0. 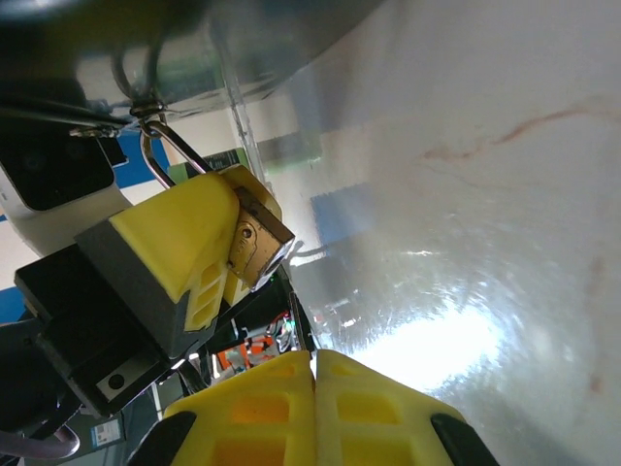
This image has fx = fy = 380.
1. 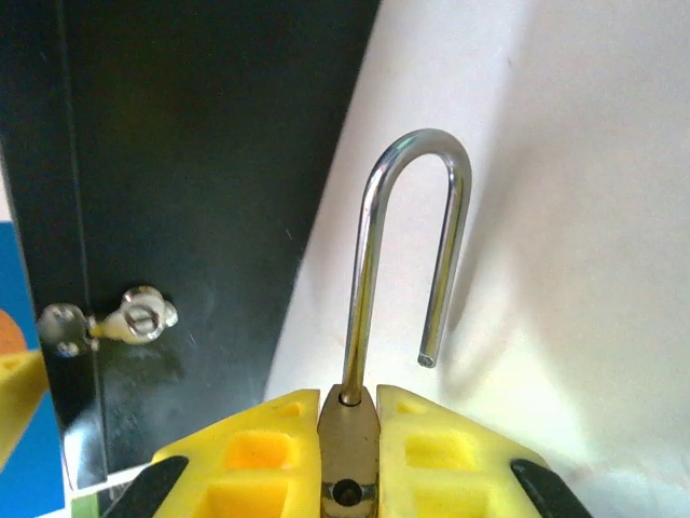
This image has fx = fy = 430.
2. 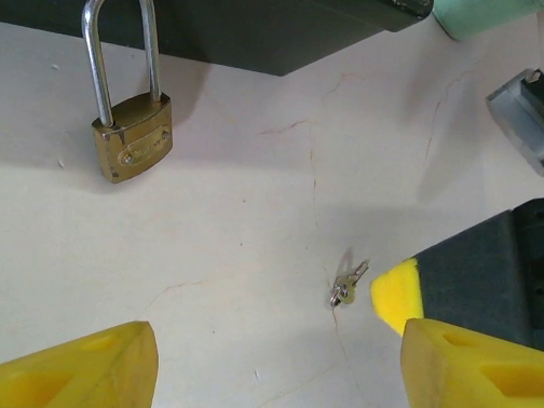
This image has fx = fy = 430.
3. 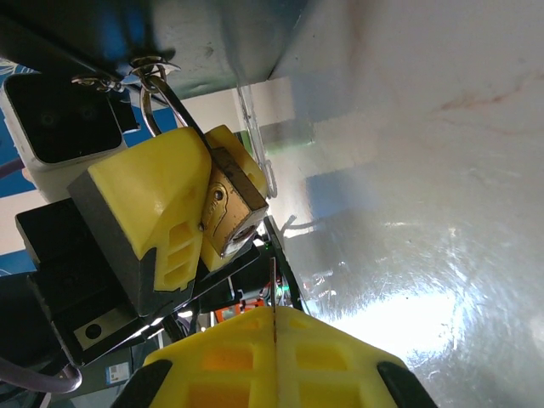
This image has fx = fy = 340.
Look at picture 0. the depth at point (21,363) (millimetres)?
187 mm
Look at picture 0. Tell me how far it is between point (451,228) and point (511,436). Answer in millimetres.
41 mm
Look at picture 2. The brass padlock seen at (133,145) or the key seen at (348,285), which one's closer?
The brass padlock
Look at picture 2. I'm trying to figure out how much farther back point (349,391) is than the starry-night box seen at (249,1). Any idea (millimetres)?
103 mm
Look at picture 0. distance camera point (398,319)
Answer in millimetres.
116 mm
